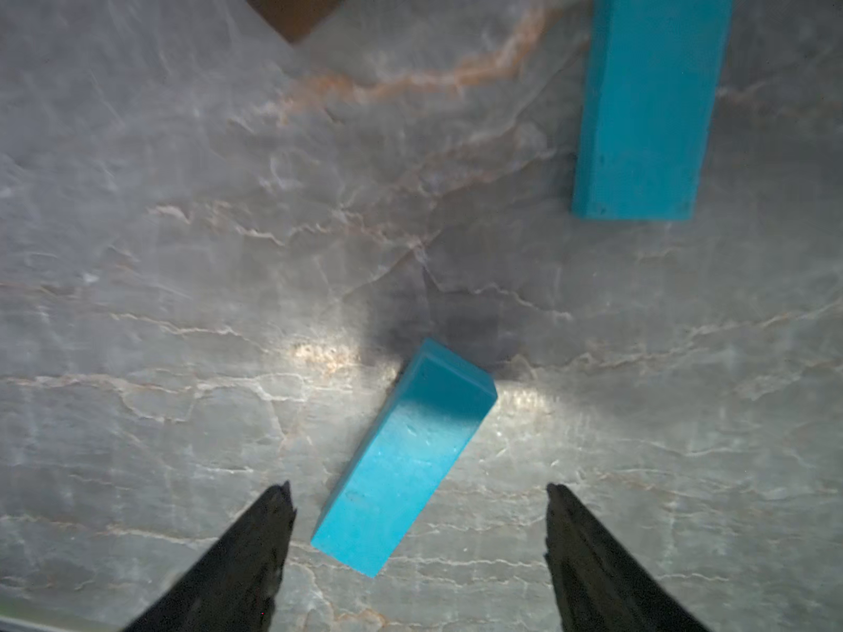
The left/right gap between the gripper fingers and the loose bar near (401, 438) measures 0.4 cm to the left.
Measured along the approach axis, the fingertips are short of the loose bar near (401, 438) by 2.6 cm.
